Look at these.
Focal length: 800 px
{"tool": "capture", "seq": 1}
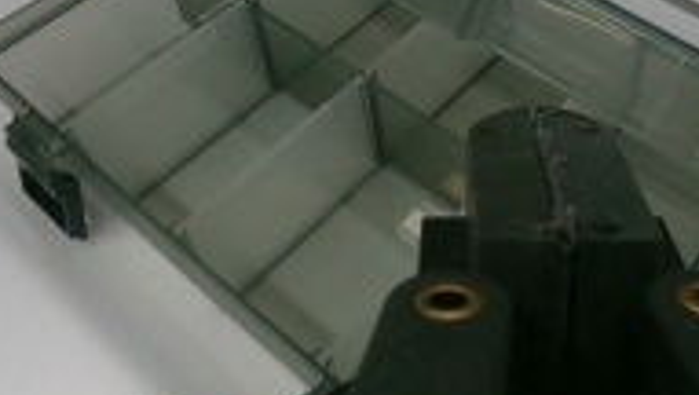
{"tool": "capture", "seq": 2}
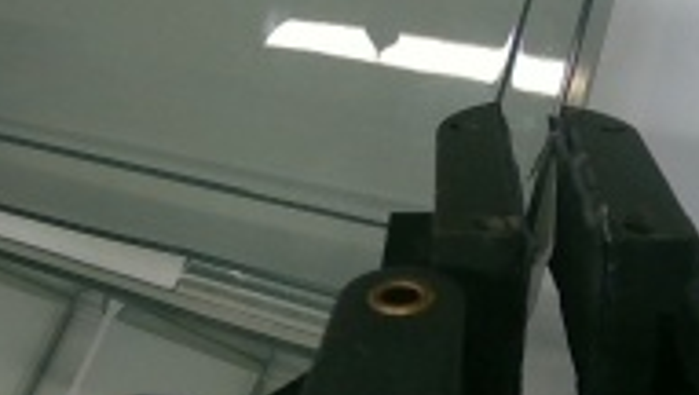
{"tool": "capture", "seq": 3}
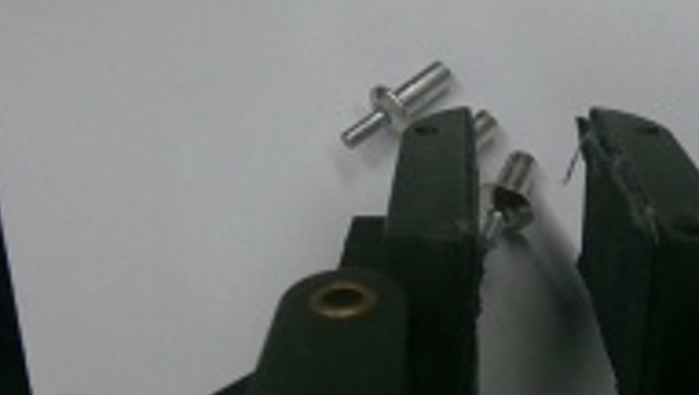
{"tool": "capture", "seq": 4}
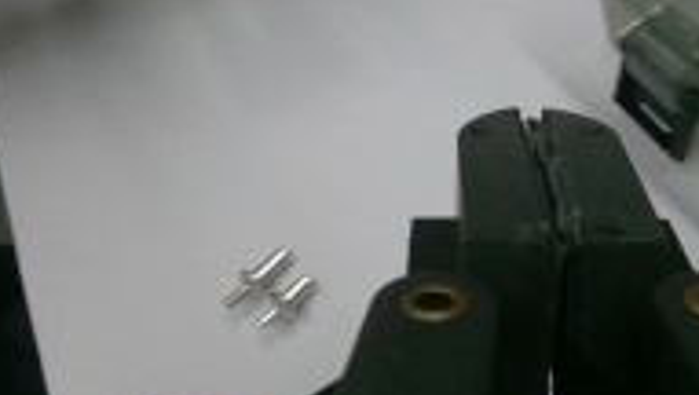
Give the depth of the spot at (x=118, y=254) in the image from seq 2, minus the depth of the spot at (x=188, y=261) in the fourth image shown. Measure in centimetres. -14cm
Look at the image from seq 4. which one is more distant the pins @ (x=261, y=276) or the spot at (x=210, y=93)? the spot at (x=210, y=93)
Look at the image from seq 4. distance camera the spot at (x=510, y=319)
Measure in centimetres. 8cm
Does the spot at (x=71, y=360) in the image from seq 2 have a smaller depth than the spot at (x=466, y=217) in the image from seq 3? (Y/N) N
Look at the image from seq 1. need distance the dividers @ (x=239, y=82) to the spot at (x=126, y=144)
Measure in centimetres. 4cm
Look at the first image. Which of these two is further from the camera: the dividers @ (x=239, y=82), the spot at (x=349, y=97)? the dividers @ (x=239, y=82)
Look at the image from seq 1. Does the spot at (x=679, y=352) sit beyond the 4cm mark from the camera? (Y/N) Y
